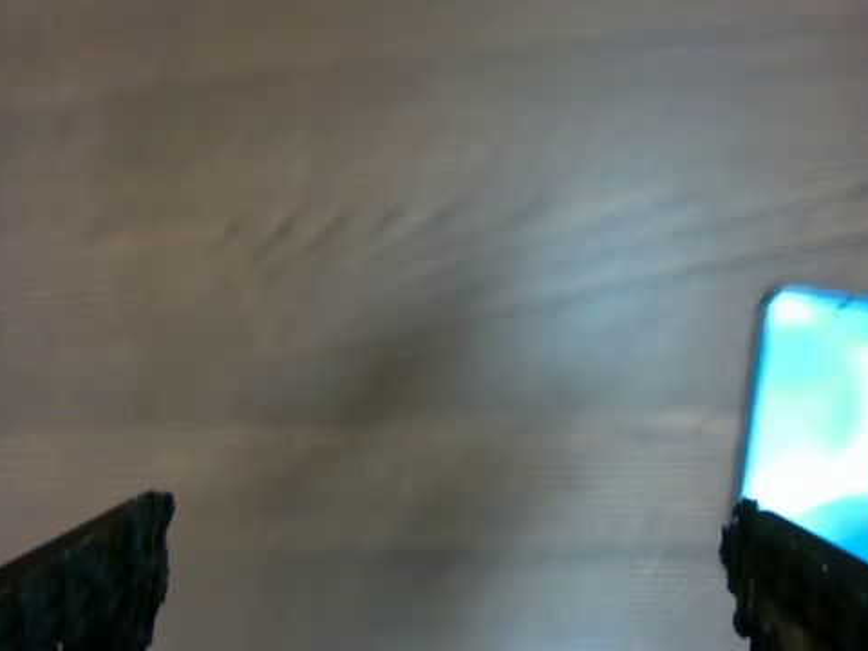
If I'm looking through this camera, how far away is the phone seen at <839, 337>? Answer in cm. 30.5
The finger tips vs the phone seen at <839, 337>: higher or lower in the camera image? lower
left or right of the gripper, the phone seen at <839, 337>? right
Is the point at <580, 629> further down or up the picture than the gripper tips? down
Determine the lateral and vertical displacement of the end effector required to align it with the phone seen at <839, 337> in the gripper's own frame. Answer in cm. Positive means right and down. (20.0, 6.7)
